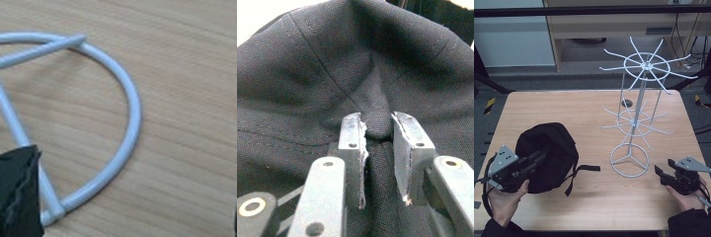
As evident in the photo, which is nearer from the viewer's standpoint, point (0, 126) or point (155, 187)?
point (155, 187)

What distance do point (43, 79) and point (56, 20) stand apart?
59mm

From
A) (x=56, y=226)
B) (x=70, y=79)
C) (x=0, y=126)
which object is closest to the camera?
(x=56, y=226)

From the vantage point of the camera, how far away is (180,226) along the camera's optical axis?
162mm

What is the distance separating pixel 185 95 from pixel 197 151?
0.038 meters

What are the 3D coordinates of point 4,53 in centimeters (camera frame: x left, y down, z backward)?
(6.6, -3.8, -24.4)

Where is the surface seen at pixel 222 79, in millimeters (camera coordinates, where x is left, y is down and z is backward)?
(-54, -20, -225)

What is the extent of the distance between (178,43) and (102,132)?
82 millimetres

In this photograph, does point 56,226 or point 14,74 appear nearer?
point 56,226

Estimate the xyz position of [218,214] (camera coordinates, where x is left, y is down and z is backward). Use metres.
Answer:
(-0.040, 0.039, -0.166)

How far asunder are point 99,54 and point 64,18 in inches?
2.04

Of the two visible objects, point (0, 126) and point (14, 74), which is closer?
point (0, 126)

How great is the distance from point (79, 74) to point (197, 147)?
78 mm

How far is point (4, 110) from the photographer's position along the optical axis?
0.180 meters

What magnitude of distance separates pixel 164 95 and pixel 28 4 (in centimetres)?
12.4

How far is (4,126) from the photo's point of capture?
0.664 ft

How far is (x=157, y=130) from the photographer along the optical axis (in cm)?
19.9

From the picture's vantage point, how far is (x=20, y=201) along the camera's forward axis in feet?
0.258

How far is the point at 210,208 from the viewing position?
0.168 meters

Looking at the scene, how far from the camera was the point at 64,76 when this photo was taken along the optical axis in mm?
229

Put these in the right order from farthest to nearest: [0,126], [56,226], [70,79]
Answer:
[70,79] > [0,126] > [56,226]

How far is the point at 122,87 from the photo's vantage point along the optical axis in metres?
0.221

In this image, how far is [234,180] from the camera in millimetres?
178
